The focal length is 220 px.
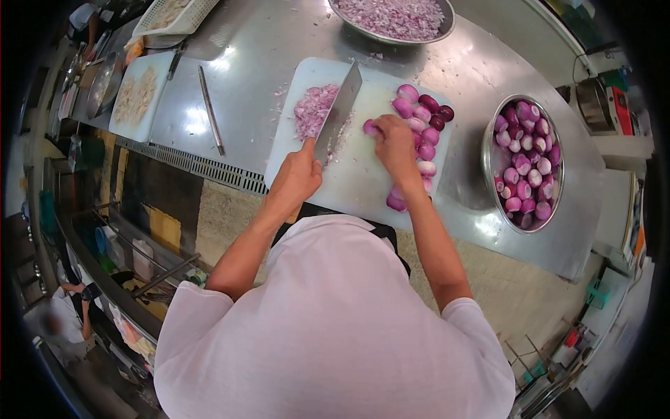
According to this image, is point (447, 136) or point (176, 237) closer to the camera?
point (447, 136)

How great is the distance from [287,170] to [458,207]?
0.431 metres

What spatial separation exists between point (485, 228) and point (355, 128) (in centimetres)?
45.3

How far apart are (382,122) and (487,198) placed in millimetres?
377

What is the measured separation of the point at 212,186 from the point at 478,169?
1.645 metres

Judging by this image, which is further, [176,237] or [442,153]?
[176,237]

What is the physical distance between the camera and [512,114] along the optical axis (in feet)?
1.216

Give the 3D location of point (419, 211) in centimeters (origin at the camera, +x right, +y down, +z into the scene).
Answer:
(14.9, 0.4, 35.7)

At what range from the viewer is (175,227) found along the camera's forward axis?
152.5cm

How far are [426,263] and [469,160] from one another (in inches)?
12.06

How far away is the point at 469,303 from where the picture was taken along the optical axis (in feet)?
0.864

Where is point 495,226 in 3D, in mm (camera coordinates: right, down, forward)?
(477, 53, 505)

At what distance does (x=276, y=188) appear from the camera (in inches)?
12.93

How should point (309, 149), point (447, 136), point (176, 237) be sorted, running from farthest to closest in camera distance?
point (176, 237) → point (447, 136) → point (309, 149)

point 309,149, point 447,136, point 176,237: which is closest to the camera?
point 309,149

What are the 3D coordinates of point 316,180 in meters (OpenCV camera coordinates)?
(-0.029, -0.045, 0.336)

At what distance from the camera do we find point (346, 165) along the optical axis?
0.460m

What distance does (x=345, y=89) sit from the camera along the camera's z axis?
36.3cm

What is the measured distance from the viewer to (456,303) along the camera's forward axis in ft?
0.901

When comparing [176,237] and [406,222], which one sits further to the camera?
[176,237]

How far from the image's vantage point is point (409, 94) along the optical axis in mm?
406

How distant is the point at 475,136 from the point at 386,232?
359 mm

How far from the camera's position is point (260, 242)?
0.322m
